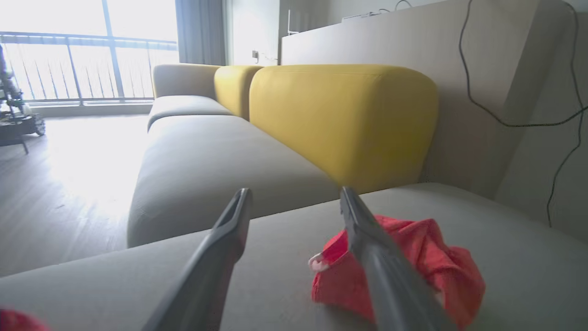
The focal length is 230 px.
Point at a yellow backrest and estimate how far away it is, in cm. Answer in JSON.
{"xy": [350, 113], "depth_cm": 65.9}
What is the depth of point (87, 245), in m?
0.812
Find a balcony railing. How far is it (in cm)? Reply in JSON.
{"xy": [78, 69], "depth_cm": 252.0}
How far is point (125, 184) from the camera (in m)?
1.236
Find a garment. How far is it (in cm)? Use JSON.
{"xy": [443, 263], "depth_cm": 21.4}
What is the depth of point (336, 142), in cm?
72.0
